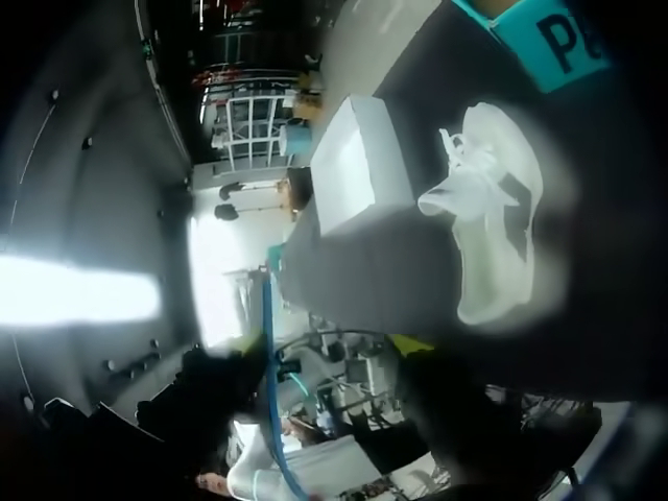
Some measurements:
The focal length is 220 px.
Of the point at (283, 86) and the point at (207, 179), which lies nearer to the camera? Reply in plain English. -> The point at (283, 86) is closer.
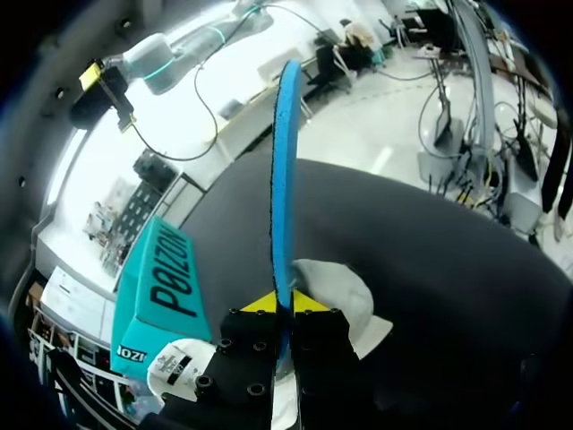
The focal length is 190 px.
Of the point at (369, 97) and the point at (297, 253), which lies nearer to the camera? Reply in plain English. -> The point at (297, 253) is closer.
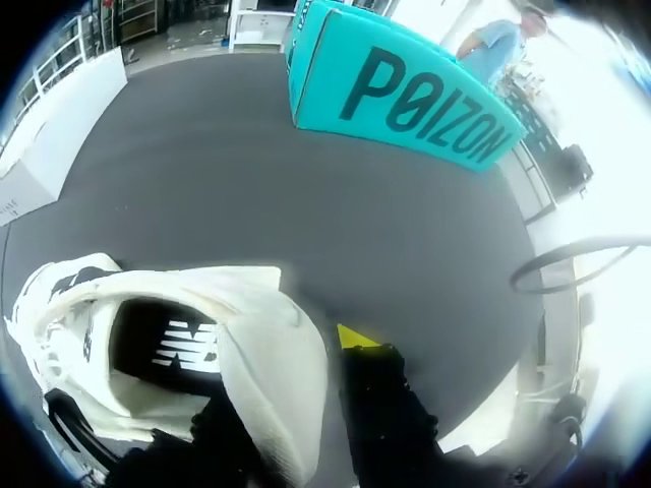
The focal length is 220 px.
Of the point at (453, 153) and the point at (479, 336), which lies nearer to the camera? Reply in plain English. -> The point at (479, 336) is closer.
